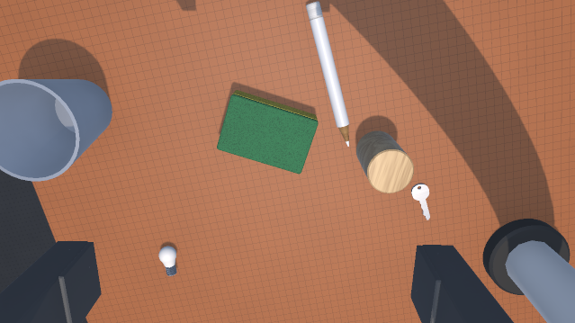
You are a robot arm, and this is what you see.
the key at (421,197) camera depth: 48.1 centimeters
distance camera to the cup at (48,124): 43.8 centimeters
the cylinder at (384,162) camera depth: 39.5 centimeters
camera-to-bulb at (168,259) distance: 48.9 centimeters
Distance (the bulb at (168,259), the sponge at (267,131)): 19.2 centimeters
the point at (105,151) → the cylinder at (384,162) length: 29.7 centimeters
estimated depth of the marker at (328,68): 42.8 centimeters
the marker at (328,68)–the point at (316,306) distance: 28.8 centimeters
